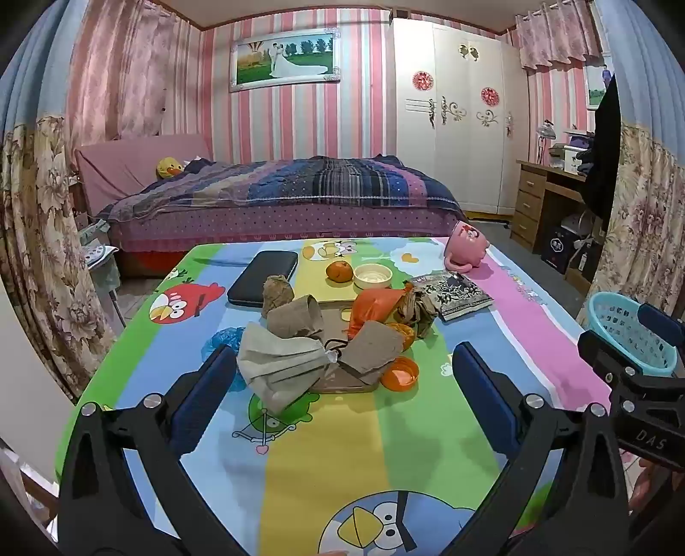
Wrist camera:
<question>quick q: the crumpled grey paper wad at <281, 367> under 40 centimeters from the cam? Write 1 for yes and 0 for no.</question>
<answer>1</answer>
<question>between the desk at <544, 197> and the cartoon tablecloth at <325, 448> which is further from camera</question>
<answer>The desk.</answer>
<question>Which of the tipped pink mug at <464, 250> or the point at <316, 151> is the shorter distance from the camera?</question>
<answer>The tipped pink mug at <464, 250>.</answer>
